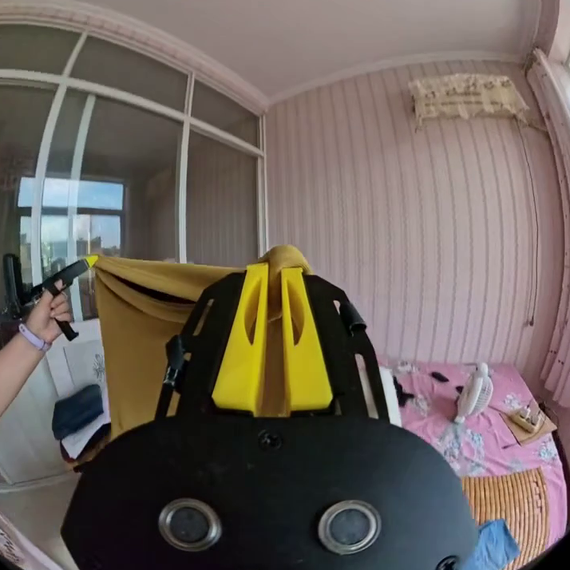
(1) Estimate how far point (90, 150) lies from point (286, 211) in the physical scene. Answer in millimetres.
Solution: They're about 1804 mm apart.
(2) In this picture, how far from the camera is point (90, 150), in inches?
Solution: Approximately 34.1 in.
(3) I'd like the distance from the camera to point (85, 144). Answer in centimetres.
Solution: Close to 82.6 cm.
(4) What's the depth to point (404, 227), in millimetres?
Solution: The camera is 1685 mm from point (404, 227).
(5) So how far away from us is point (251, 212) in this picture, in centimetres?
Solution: Depth: 221.3 cm.
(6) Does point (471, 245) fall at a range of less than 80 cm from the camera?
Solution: no
